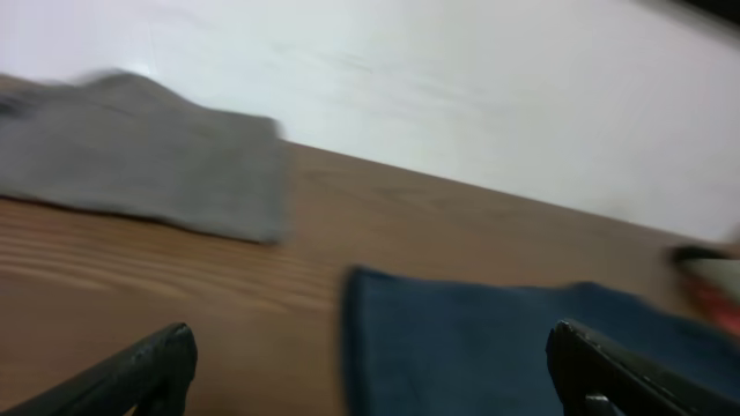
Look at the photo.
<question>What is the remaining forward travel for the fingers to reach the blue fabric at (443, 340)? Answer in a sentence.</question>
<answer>That'd be 17.9 cm.</answer>
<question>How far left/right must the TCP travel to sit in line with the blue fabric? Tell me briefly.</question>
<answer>Probably 6.4 cm to the right.</answer>
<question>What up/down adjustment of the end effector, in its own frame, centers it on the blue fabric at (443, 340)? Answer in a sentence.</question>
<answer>The gripper should go 18.1 cm down.</answer>
